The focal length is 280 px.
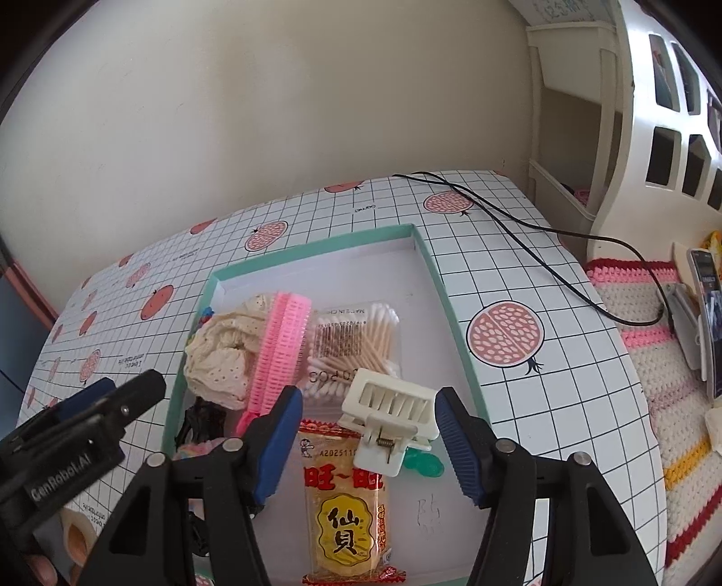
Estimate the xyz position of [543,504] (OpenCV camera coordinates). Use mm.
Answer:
(108, 114, 115)

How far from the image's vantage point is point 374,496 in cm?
11.3

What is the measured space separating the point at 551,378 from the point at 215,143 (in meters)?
0.593

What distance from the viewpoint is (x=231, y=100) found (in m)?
0.324

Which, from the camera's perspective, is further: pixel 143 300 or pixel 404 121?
pixel 404 121

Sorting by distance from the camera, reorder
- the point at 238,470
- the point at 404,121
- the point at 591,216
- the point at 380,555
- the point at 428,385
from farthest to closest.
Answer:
the point at 404,121 → the point at 591,216 → the point at 428,385 → the point at 380,555 → the point at 238,470

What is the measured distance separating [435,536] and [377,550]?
0.040m

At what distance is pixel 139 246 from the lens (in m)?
0.532

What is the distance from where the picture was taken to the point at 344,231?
0.323 meters

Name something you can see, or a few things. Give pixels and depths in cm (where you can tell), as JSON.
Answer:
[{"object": "crocheted mat", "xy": [654, 361]}, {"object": "black cable", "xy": [529, 225]}, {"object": "cream lace scrunchie", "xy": [221, 347]}, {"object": "pink hair roller", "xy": [280, 350], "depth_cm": 15.9}, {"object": "tape roll", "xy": [79, 532]}, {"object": "green-rimmed white tray", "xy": [440, 295], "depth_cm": 21.3}]

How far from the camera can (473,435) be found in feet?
0.256

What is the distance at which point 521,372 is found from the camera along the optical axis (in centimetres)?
17.5

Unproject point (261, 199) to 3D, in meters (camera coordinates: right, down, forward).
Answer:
(-0.202, -0.231, 0.480)

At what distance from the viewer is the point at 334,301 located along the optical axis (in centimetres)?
24.5

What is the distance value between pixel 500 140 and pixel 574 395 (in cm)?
44.2

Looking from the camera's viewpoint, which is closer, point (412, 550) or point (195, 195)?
point (412, 550)

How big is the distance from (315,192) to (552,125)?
43.9 centimetres

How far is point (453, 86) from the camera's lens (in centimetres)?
31.6
